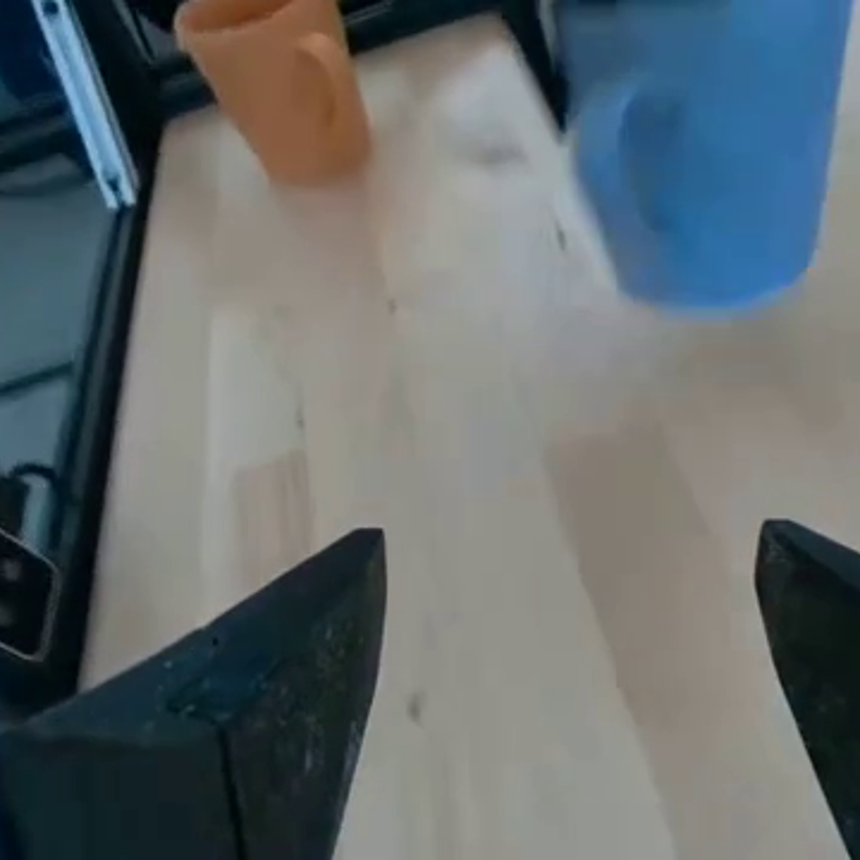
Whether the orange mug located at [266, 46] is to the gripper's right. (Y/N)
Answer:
N
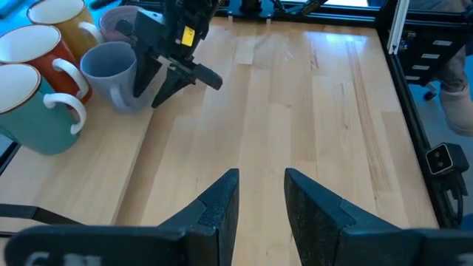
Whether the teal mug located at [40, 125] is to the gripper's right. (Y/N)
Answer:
N
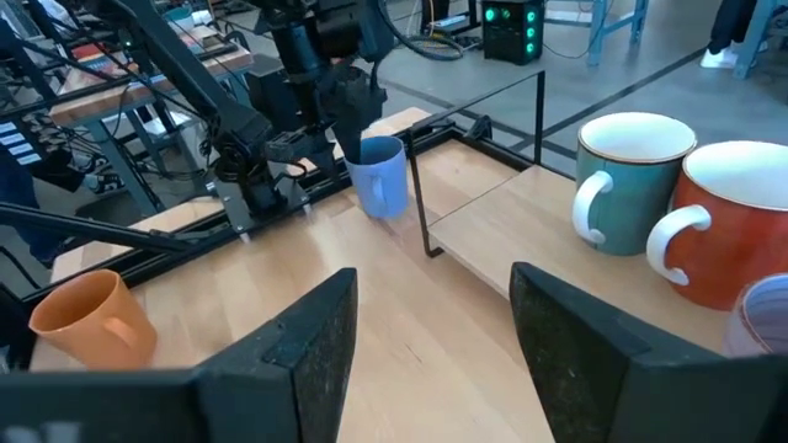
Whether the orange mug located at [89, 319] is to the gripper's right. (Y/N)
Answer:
N
